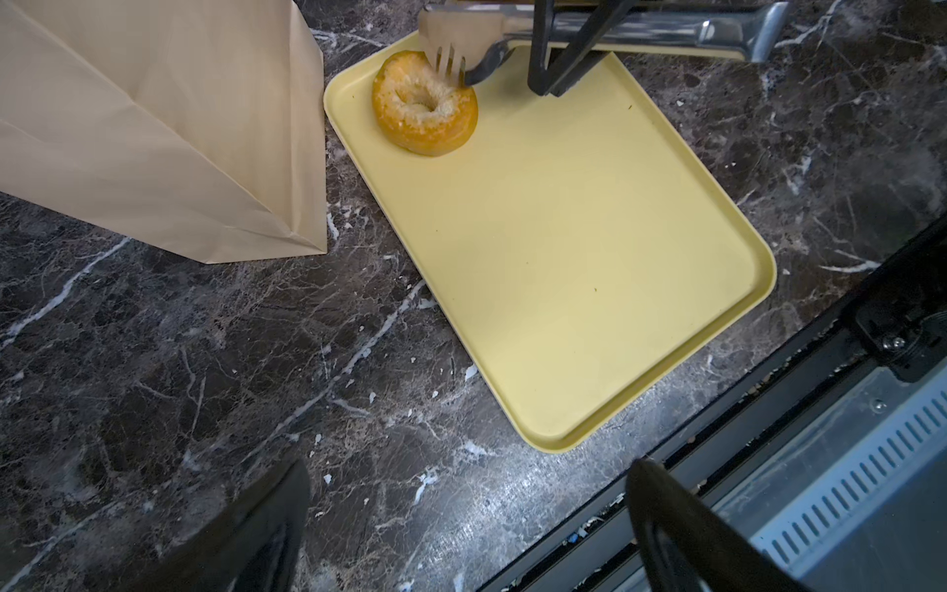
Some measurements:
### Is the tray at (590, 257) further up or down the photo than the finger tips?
Up

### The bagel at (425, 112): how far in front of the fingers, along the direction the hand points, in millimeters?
Roughly 282 millimeters

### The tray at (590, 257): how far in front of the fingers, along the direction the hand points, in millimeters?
Roughly 222 millimeters

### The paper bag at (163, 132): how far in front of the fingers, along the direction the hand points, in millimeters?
Roughly 99 millimeters

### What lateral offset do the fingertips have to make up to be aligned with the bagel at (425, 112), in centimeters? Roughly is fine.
4 centimeters to the left

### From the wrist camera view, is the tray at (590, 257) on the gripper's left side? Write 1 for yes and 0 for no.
0

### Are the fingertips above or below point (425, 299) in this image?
Below

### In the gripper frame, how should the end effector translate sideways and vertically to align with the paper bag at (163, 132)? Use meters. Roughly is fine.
0.14 meters to the left and 0.08 meters up

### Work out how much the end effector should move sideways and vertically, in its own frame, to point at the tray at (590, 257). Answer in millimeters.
113 millimeters to the right and 26 millimeters down

